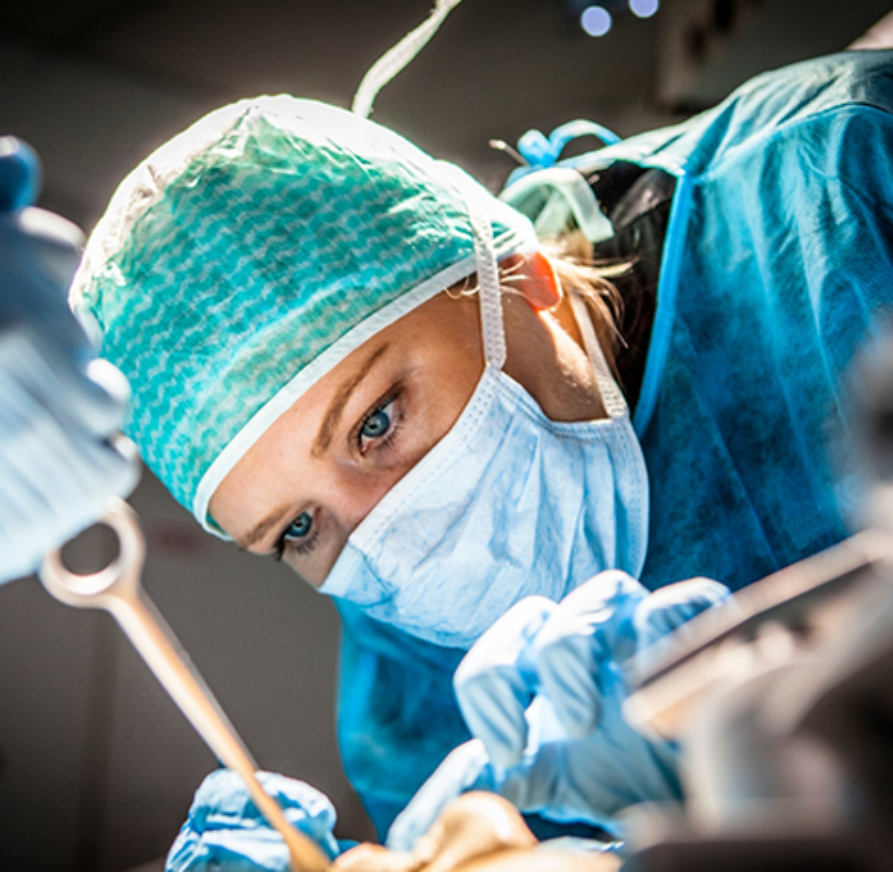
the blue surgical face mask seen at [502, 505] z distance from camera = 49 centimetres
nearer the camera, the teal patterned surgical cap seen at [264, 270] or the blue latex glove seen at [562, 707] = The blue latex glove
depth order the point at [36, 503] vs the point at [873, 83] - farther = The point at [873, 83]
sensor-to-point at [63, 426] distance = 33 centimetres
